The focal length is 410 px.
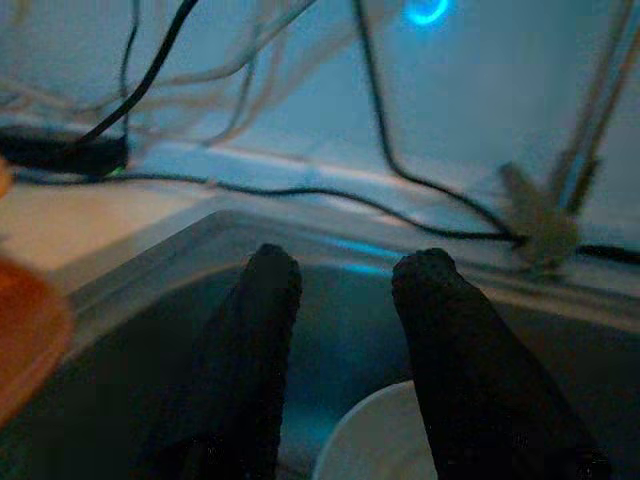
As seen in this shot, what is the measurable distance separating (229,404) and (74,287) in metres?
0.21

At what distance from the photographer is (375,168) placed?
37.1cm

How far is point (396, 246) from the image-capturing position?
31.9cm

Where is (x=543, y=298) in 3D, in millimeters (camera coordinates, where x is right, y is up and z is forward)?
(157, -45, 280)

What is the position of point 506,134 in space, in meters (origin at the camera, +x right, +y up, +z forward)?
(0.152, 0.081, 0.325)

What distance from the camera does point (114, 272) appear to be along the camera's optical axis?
9.57 inches

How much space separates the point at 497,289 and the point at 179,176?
30.8 centimetres

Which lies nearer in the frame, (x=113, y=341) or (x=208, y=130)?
(x=113, y=341)

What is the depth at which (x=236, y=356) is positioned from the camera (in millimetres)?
65

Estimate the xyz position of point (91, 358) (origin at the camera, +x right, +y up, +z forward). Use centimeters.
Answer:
(-10.8, -5.8, 18.9)

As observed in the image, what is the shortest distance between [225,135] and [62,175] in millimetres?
167

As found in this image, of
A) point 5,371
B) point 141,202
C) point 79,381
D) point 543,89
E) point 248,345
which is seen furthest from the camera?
point 141,202

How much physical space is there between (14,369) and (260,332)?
120mm

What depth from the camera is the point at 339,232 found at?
328 millimetres

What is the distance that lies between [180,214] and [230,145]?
106mm

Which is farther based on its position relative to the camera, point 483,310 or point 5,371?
point 5,371

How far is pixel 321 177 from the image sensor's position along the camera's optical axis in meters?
0.38

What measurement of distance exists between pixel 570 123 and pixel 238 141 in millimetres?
291

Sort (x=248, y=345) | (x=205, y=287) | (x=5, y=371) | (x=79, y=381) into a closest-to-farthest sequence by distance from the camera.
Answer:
(x=248, y=345) < (x=5, y=371) < (x=79, y=381) < (x=205, y=287)

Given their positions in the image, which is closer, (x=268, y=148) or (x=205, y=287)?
(x=205, y=287)

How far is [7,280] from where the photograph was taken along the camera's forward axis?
0.656ft

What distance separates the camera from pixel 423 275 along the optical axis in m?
0.09

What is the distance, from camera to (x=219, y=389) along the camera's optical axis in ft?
0.20
